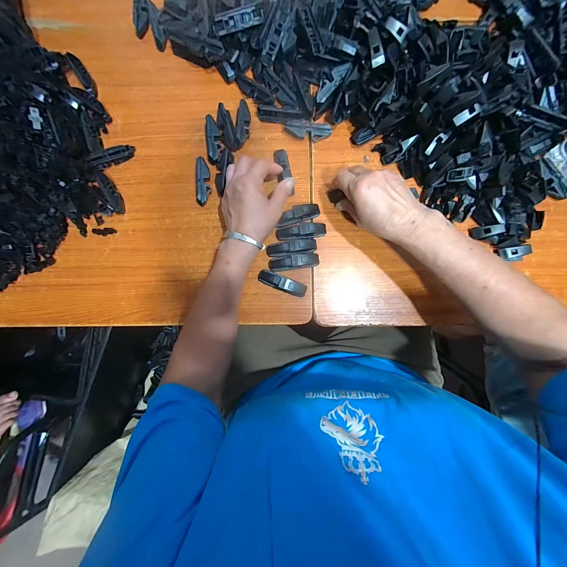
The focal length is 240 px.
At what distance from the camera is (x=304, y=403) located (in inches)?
10.77

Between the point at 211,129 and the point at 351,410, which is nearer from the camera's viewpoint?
the point at 351,410

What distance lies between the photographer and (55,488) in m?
0.66

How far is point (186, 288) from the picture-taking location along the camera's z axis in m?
0.39

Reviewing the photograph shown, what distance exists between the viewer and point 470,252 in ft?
0.92

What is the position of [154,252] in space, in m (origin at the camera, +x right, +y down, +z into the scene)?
(-0.208, -0.049, 0.392)

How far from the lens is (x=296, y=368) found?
418 millimetres

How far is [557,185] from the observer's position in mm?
377

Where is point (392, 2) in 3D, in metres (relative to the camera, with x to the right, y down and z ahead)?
(0.173, -0.449, 0.389)

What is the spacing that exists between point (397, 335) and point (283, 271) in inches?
10.45

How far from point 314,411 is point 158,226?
13.97 inches

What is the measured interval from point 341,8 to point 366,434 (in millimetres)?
585

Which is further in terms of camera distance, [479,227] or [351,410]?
[479,227]

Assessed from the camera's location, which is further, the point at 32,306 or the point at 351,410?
the point at 32,306

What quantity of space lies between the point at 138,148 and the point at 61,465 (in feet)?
2.75

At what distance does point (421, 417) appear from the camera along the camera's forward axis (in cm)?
23.4

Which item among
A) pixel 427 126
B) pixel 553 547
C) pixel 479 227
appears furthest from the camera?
pixel 479 227

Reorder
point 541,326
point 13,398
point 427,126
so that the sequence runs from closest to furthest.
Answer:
point 541,326
point 427,126
point 13,398

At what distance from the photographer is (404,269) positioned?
383mm

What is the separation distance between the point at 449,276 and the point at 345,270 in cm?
13.8

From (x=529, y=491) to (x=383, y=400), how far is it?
115 millimetres

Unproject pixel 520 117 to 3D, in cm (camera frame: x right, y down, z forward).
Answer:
(36.8, -25.8, 37.8)

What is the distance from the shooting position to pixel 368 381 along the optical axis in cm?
31.4
